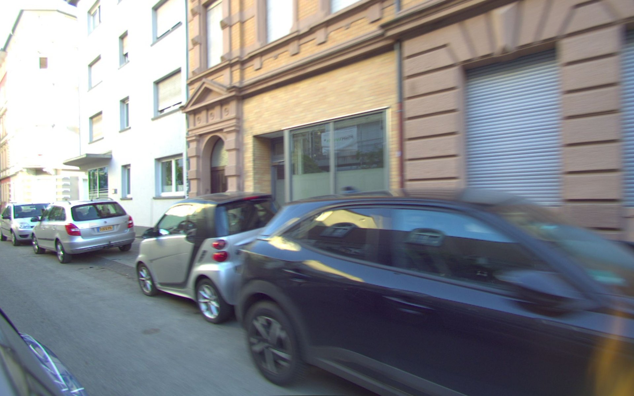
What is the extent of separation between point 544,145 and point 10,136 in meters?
46.4

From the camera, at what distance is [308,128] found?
737 centimetres

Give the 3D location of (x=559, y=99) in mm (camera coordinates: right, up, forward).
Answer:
(3284, 1251, 4365)

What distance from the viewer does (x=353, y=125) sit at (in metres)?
7.19

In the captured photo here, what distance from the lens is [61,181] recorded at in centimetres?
2769

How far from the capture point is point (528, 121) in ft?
15.1

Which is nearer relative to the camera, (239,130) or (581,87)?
(581,87)

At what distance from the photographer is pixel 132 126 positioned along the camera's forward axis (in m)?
13.6

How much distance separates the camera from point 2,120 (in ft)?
125

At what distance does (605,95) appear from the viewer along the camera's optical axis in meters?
3.86

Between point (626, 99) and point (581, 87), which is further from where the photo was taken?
point (581, 87)

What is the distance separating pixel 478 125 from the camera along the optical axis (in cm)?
503

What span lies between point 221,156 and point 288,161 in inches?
141

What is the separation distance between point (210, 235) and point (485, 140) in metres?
4.54

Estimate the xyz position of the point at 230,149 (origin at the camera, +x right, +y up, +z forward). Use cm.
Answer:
(-216, 121, 876)

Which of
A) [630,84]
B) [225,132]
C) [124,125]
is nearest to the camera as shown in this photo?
[630,84]

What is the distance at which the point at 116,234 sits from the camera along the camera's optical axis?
8351 mm

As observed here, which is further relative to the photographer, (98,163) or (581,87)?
(98,163)

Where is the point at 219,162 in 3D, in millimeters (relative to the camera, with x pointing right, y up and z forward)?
(-2881, 1047, 10224)

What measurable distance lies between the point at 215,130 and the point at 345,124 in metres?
4.07

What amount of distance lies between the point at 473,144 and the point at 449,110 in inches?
24.9

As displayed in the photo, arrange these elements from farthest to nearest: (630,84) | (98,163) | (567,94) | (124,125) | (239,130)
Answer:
(98,163), (124,125), (239,130), (567,94), (630,84)

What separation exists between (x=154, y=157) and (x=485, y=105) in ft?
37.1
